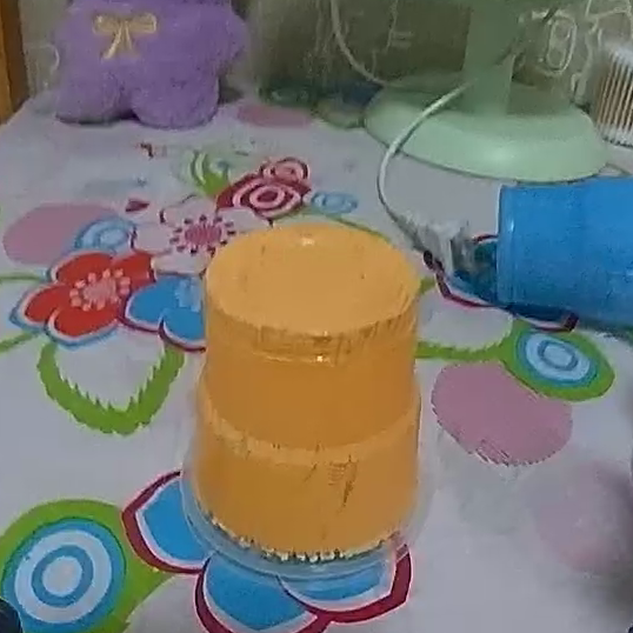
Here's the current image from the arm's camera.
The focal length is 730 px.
Input: Which one is the better candidate to be covered up by placing the other over it, the purple plush toy or the blue cup at [587, 250]?
Output: The blue cup.
Input: In standard pixel coordinates, does the purple plush toy have a larger x-coordinate than the blue cup at [587, 250]?
Output: No.
Input: Would the orange cup at [306, 446] slide through a gap that the purple plush toy only barely fits through?
Output: Yes.
Input: Which would a vertical shutter slit moving right-to-left across the frame expose first, the purple plush toy or the blue cup at [587, 250]?
Output: The blue cup.
Input: Were both items moved onto the same ray from the camera without changing their distances, which would be the occluded one, the orange cup at [306, 446] or the purple plush toy?
Output: The purple plush toy.
Input: Reading the photo row by row from the bottom, which of the orange cup at [306, 446] or the blue cup at [587, 250] would you reach first?
Output: The orange cup.
